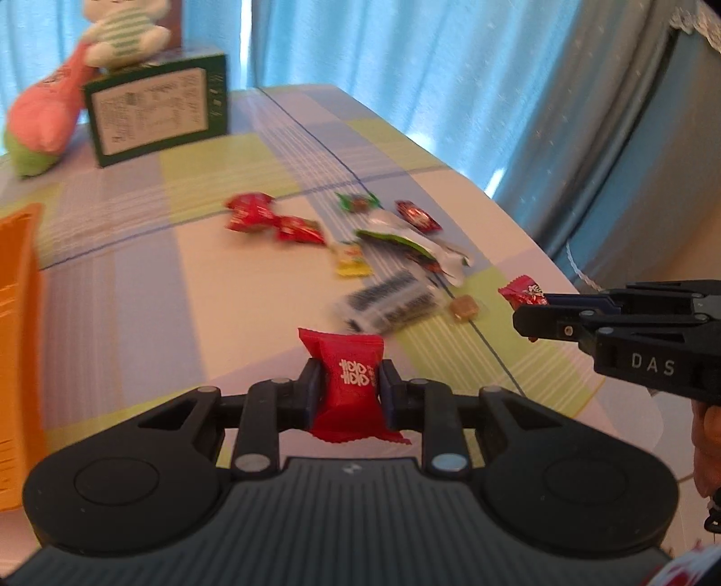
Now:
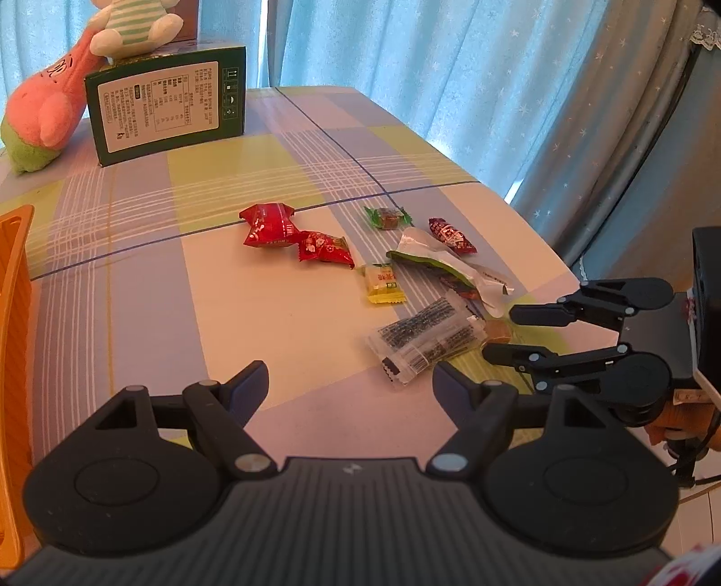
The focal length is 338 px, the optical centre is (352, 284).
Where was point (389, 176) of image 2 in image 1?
[362, 165]
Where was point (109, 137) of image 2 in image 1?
[106, 141]
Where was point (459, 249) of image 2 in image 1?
[425, 228]
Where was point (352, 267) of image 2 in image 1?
[324, 246]
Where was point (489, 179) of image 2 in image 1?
[470, 167]
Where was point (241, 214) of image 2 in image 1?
[225, 204]
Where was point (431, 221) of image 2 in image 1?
[399, 204]
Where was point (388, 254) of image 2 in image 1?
[357, 233]
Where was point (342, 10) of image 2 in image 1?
[320, 11]
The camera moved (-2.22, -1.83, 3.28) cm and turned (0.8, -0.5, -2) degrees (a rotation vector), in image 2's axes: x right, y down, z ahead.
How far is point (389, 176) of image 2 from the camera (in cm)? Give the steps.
Match in image 1: (362, 165)
Lens distortion: small
Corrected for the turn = (362, 165) rotated by (-0.8, 0.5, 2) degrees = (369, 171)
Shift in x = 369 - 389 = -20 px
Pixels from centre = 369 - 352 = 17 px
Depth = (focal length * move right - pixels from centre * move ahead) / shift = (338 * (-2.22) - 17 * 3.28) / (-20) = (-750.36 - 55.76) / (-20) = -806.12 / (-20) = 40.3 cm
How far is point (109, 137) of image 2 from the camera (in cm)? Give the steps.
Match in image 1: (106, 141)
Lens distortion: too large to triangulate
Depth ≈ 30.5 cm
